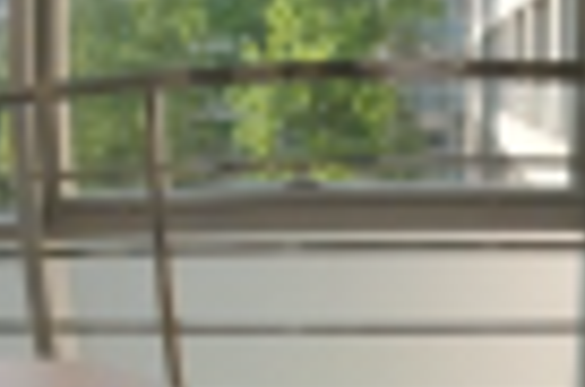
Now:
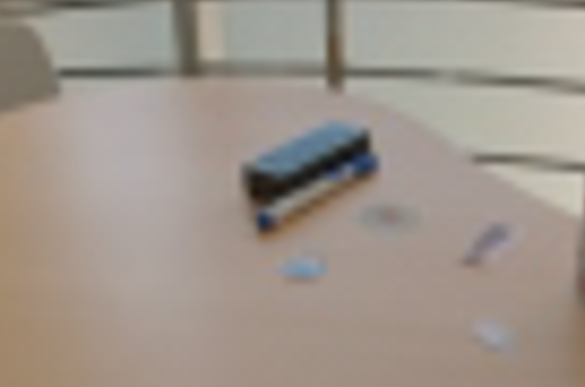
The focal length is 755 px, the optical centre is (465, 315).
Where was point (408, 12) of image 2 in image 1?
[234, 267]
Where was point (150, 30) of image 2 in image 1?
[4, 287]
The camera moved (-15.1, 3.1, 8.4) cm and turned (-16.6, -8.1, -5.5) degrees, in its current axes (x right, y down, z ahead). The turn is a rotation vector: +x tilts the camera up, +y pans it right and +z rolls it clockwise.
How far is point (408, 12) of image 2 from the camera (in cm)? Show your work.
Same point in image 1: (234, 267)
Lens distortion: too large to triangulate
Depth ≈ 171.6 cm
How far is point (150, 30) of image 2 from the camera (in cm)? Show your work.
Same point in image 1: (4, 287)
Lens distortion: too large to triangulate
Depth ≈ 184.1 cm
